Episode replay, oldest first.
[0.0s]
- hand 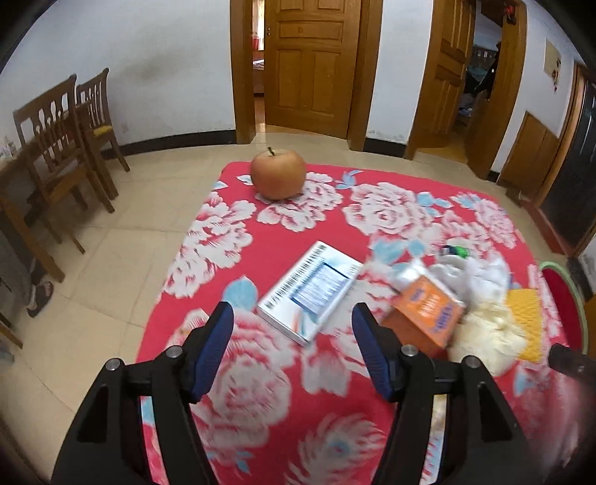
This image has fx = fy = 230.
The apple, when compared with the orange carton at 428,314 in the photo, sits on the left.
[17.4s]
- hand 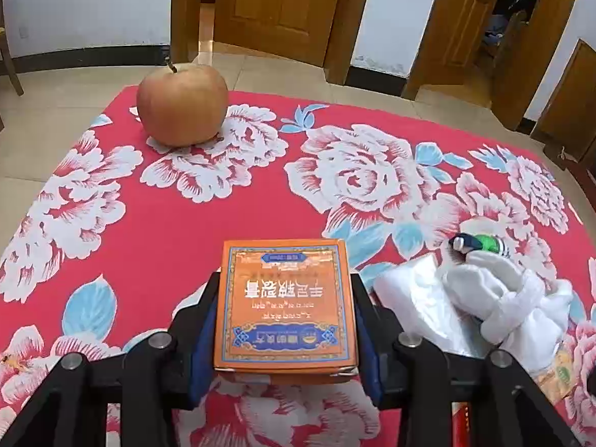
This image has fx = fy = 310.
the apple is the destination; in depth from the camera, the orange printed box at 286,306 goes farther
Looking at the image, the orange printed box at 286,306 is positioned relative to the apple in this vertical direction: down.
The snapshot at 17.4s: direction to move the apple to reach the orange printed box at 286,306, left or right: right
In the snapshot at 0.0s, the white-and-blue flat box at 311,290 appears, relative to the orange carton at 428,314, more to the left.
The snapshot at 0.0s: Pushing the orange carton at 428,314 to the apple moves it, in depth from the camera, farther
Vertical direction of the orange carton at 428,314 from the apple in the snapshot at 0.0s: down
